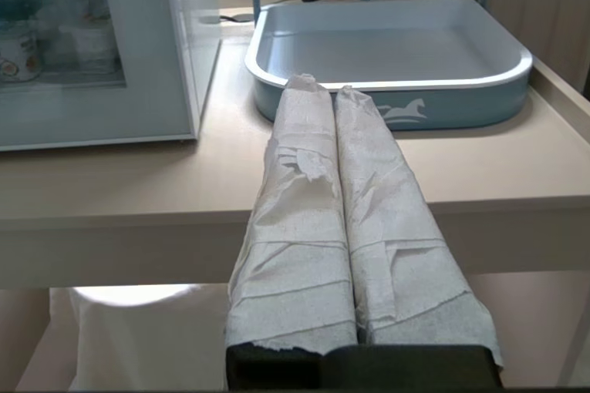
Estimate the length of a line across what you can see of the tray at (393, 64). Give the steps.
Actual size ~ 32.9 cm
Edge pixels: (249, 70), (531, 59)
Size in pixels = sqrt((531 - 249)**2 + (70 - 59)**2) = 282 px
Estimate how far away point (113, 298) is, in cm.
69.9
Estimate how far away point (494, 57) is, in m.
0.676
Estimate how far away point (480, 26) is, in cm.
75.3
